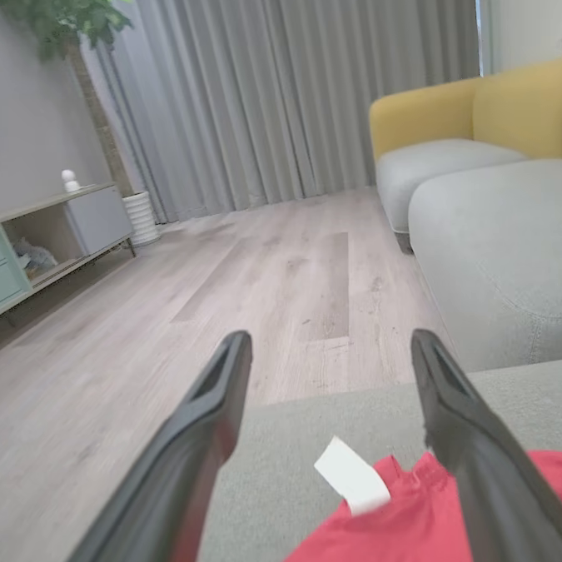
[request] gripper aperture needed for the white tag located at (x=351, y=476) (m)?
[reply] 0.025 m, roughly.
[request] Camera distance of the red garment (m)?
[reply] It's about 0.218 m away.
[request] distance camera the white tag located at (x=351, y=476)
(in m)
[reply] Approximately 0.254 m.
